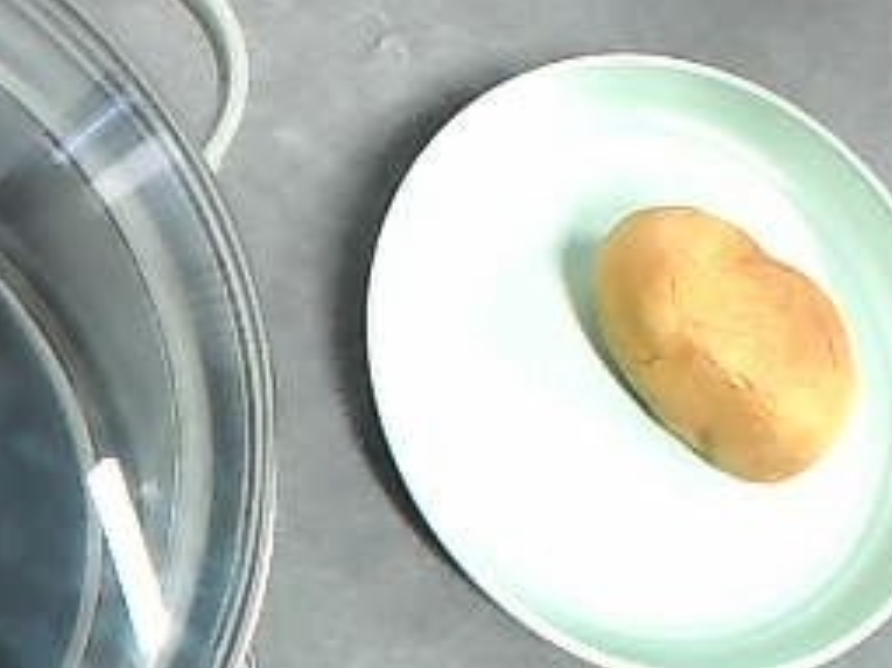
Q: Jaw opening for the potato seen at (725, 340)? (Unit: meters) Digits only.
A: 0.062
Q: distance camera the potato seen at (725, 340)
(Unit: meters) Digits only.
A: 0.476
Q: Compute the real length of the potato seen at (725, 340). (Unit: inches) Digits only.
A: 3.6
